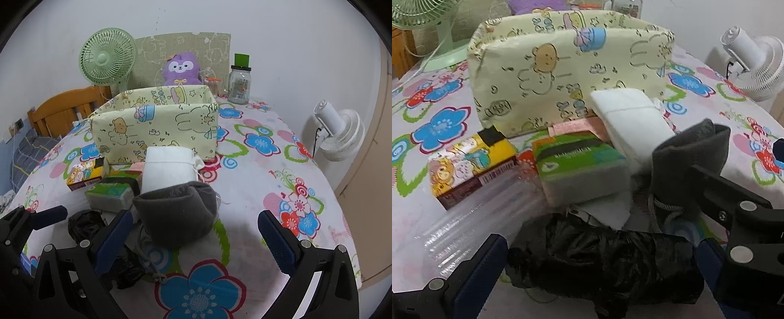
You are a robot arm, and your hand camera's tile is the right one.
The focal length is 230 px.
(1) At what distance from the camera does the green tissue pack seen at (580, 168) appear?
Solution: 0.128 metres
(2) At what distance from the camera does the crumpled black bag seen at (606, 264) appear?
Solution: 0.104 metres
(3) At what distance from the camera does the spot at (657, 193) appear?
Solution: 0.147 metres
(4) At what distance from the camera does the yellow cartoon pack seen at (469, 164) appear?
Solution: 0.158 metres
